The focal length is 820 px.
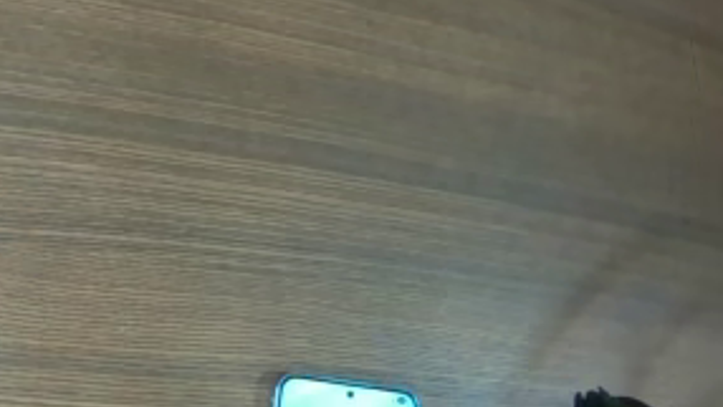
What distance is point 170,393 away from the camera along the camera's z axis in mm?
348

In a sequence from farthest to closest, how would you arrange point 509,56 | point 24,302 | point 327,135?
point 509,56, point 327,135, point 24,302

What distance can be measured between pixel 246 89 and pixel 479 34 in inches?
5.81

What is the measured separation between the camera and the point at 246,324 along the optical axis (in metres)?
0.37

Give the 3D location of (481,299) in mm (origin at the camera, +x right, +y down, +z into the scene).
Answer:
(58, 48, 436)

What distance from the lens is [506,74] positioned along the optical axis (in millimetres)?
474

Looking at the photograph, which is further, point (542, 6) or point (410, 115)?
point (542, 6)

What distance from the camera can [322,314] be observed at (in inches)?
15.36

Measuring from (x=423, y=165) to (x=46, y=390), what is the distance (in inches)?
8.52

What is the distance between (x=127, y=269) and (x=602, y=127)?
290mm

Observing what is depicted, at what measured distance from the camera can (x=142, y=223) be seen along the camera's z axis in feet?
1.17

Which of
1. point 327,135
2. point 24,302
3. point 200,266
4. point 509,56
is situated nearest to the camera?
point 24,302

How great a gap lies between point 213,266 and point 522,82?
8.38 inches

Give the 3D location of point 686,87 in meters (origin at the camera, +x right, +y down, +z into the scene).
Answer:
(0.194, -0.072, 0.540)

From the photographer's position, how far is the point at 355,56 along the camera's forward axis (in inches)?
16.81

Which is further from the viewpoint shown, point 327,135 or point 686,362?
point 686,362

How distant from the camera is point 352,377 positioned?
15.43 inches

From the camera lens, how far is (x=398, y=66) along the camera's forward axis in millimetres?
439

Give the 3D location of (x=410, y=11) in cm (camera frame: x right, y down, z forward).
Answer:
(2.5, -10.4, 45.0)

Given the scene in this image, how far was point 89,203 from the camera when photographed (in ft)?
1.13

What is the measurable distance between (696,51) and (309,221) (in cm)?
29.7

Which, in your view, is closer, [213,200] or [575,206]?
[213,200]
